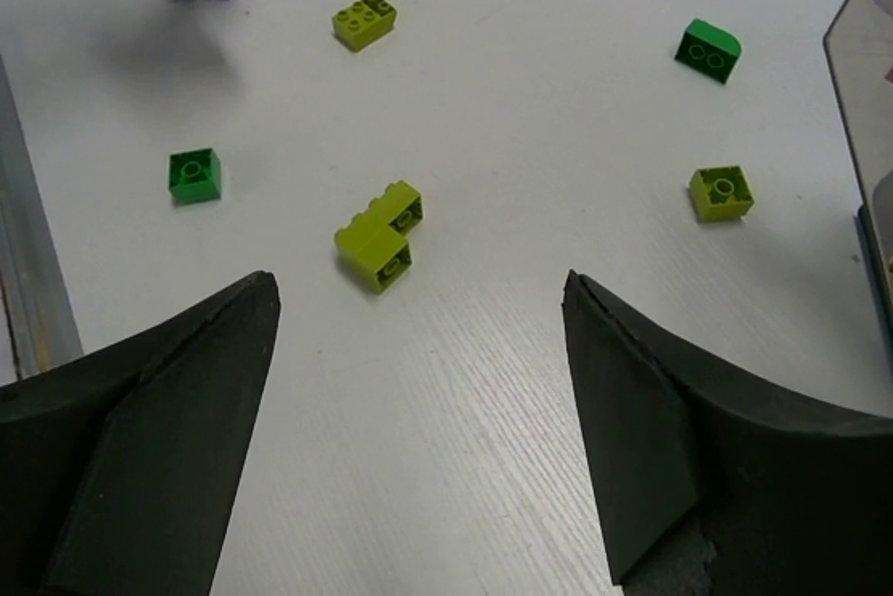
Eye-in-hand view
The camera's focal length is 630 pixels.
**Question:** Left or right: which lateral move takes the gripper toward the lime stepped brick at pixel (x=369, y=20)?
**Answer:** left

**Question:** quick one: does the small dark green cube at pixel (x=193, y=181) move right or left to get to the lime stepped brick at pixel (x=369, y=20)?
**Answer:** right

**Question:** For reaching the lime stepped brick at pixel (x=369, y=20), does the small dark green cube at pixel (x=193, y=181) go up or down in the picture?
**Answer:** up

